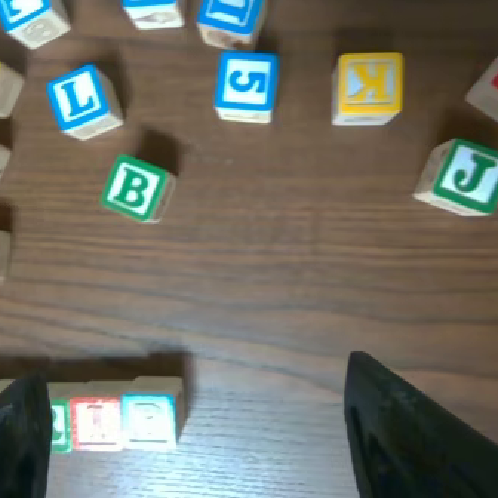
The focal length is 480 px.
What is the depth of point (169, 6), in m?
0.26
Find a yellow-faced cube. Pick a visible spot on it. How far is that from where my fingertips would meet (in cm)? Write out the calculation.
Where the fingertips would meet: at (182, 405), depth ≈ 9.5 cm
Yellow-faced cube: at (368, 76), depth ≈ 24.1 cm
Ahead = object depth − fingertip depth = 24.1 − 9.5 = 14.6 cm
Right of the fingertips ≈ 9.3 cm
Down from the fingertips ≈ -11.1 cm
Distance = √(ahead² + right² + down²) = √(14.6² + 9.3² + (-11.1)²) = 20.6 cm
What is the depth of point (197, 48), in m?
0.29
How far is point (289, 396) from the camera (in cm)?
27.9
